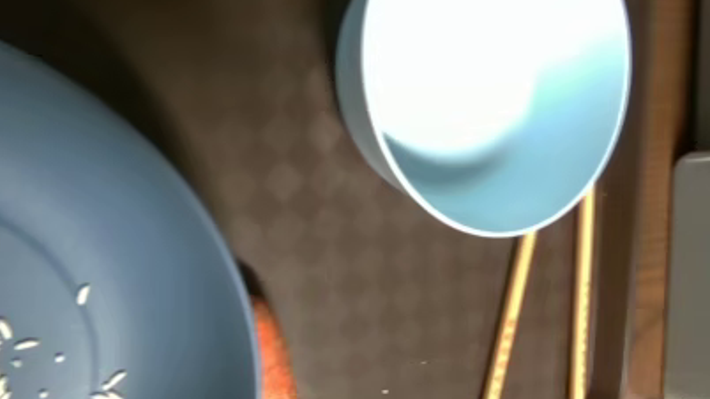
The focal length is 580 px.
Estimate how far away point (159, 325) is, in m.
0.186
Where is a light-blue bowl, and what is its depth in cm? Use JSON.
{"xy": [481, 59], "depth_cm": 24.0}
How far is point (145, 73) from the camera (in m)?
0.184
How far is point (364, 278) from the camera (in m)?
0.238
